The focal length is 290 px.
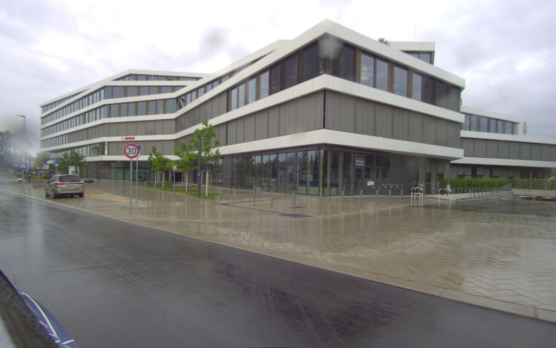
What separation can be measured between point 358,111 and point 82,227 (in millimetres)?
22518

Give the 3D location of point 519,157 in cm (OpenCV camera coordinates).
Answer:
(4368, -261, 5132)

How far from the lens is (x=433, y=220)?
33.2ft

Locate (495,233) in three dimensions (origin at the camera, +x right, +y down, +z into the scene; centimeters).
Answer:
(568, 151, 740)

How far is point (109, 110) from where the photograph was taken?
67154 millimetres

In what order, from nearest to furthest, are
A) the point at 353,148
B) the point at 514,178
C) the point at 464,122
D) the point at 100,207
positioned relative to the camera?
the point at 100,207, the point at 353,148, the point at 464,122, the point at 514,178

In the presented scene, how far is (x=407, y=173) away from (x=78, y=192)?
26.5 meters

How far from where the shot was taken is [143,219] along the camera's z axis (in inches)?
441

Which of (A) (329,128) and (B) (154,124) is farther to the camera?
(B) (154,124)

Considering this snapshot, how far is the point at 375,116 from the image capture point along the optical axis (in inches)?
1052

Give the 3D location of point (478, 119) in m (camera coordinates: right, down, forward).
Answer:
(36.20, -9.09, 51.04)

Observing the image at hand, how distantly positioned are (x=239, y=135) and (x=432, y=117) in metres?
22.2

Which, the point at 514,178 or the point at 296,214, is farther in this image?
the point at 514,178

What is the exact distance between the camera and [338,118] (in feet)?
78.8

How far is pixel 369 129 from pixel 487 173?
37955 mm

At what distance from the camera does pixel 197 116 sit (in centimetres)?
4862

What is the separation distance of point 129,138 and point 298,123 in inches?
2050

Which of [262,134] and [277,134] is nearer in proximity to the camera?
[277,134]

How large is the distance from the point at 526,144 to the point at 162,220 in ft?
213

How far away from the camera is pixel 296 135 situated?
25318mm

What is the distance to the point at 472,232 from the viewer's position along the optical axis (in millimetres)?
7951

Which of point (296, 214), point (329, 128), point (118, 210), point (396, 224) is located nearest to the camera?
point (396, 224)

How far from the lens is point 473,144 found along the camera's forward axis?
159 ft
